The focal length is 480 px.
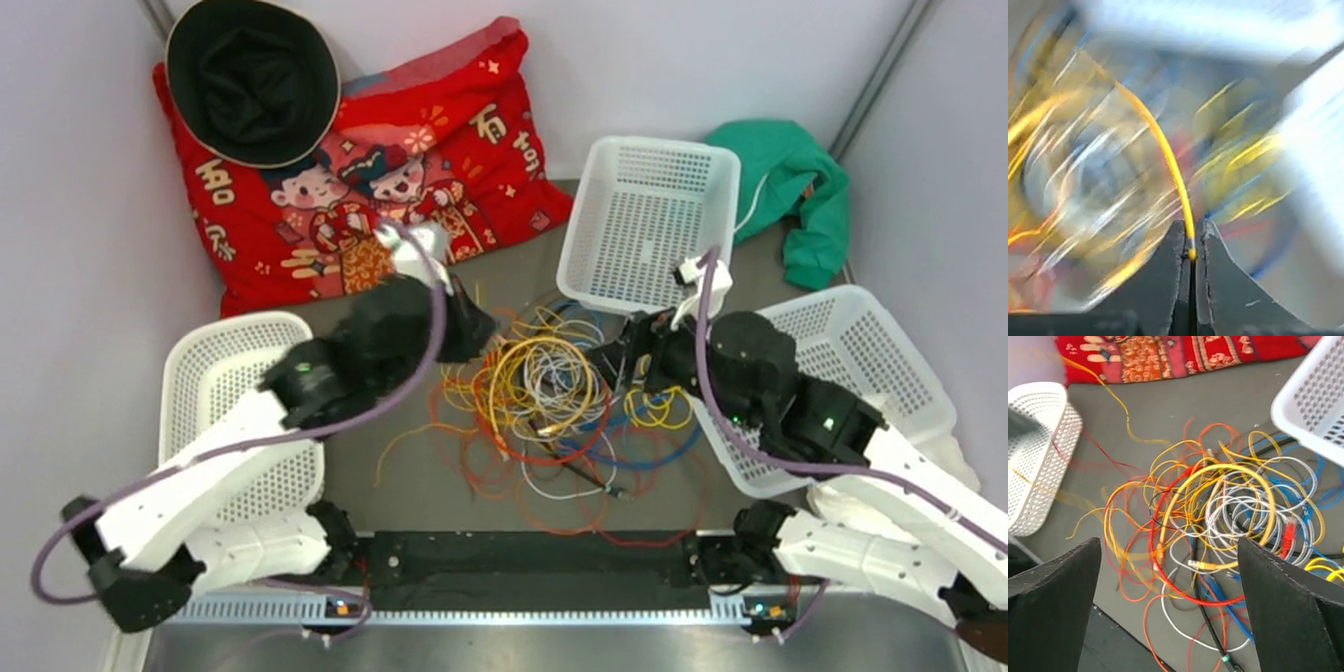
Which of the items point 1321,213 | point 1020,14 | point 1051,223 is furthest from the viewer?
point 1321,213

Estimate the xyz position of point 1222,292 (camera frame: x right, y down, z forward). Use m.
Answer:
(0.009, 0.023, 0.089)

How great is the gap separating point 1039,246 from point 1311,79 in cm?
31.0

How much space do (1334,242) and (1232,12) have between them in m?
0.296

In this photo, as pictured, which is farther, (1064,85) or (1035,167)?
(1064,85)

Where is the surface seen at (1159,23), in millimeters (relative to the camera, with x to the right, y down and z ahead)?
(-15, -130, 437)

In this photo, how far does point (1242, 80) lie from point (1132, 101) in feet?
0.505

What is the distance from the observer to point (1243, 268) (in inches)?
20.65

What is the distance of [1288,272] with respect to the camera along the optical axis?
55.2 cm

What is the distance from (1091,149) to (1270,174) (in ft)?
0.723

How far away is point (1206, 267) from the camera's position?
10.3 centimetres

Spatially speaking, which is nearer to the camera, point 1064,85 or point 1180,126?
point 1064,85

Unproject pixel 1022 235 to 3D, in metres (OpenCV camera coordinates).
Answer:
(-0.132, 0.058, 0.418)

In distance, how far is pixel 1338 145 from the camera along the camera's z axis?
2.056 feet

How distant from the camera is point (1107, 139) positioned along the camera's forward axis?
0.466 metres

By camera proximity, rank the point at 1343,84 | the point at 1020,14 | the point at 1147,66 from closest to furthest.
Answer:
the point at 1020,14 < the point at 1147,66 < the point at 1343,84

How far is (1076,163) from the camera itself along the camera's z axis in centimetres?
44.6

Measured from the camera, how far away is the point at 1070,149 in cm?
44.6

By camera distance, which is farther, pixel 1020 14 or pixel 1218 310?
pixel 1020 14

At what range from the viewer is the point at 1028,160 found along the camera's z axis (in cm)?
42.7

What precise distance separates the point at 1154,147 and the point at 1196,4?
179mm

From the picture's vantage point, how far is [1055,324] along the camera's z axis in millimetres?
34

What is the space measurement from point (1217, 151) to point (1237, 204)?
63mm
